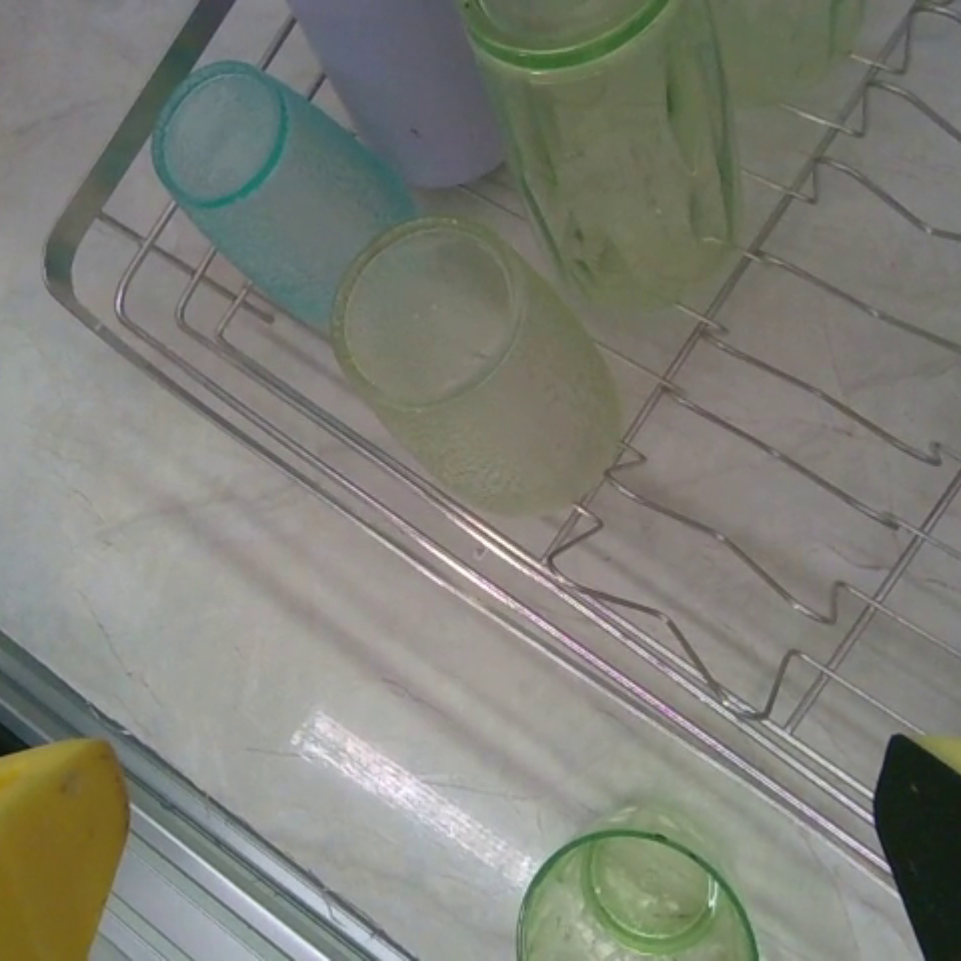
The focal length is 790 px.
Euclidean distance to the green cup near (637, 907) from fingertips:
0.261 m
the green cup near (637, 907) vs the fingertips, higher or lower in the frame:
lower
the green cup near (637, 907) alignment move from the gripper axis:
0.057 m to the right and 0.216 m down
